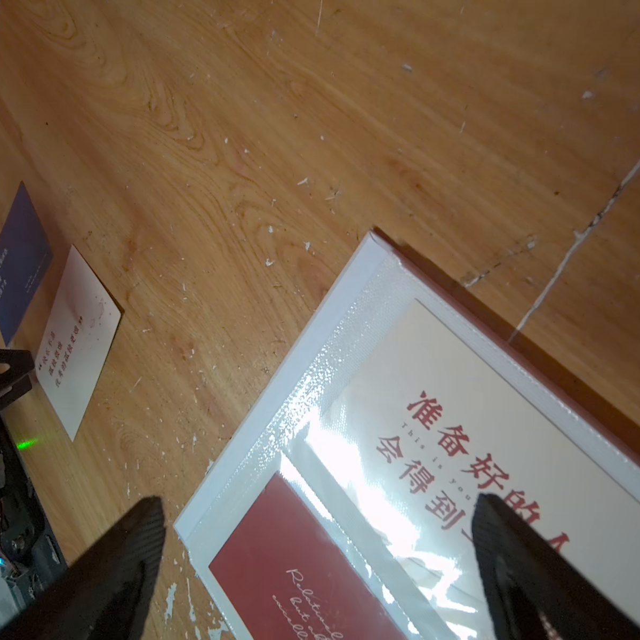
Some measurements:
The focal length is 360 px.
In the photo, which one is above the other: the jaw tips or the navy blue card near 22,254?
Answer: the navy blue card near 22,254
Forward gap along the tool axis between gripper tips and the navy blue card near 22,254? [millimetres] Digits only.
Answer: 300
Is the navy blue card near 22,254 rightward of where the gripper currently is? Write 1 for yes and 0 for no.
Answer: 0
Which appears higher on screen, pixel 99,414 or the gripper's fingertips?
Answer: pixel 99,414
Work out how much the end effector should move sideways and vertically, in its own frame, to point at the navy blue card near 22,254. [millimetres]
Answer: left: 317; down: 28
